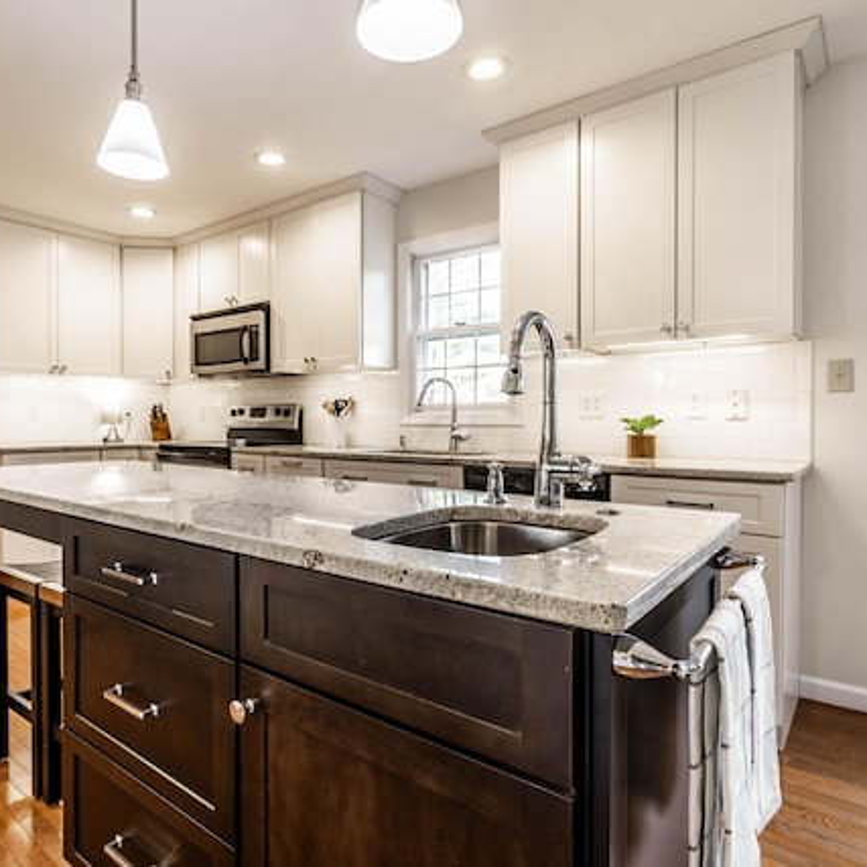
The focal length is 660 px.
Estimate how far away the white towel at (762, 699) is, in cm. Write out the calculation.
Edge pixels: (745, 569), (777, 812)
Real size ≈ 35.4 cm
Apparent size = sqrt((777 - 745)^2 + (812 - 569)^2) = 245 px
Distance from the camera = focal length * real size / apparent size = 660 * 35.4 / 245 = 95.4 cm
